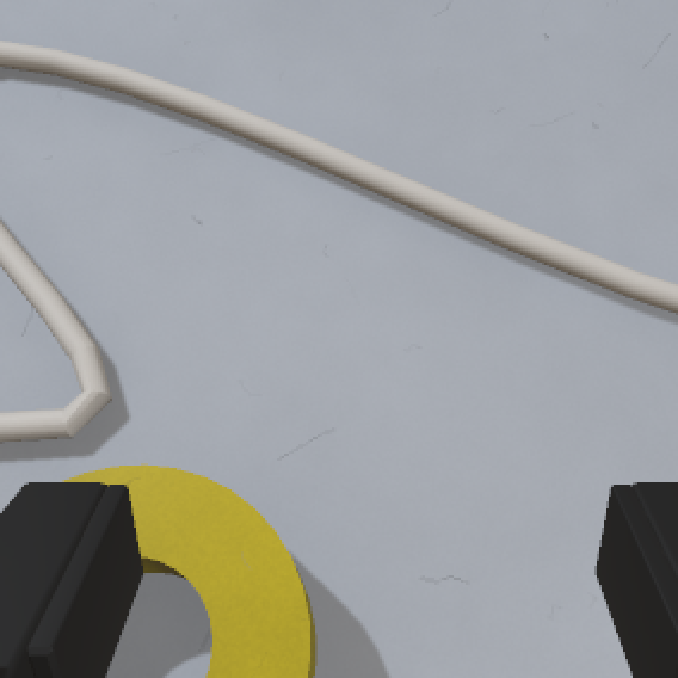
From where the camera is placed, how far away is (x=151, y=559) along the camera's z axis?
14.1cm

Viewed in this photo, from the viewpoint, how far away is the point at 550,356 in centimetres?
17.6

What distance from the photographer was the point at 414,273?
18.6cm

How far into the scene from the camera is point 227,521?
0.142 metres

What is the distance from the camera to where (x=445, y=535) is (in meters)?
0.159

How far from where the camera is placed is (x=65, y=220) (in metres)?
0.195
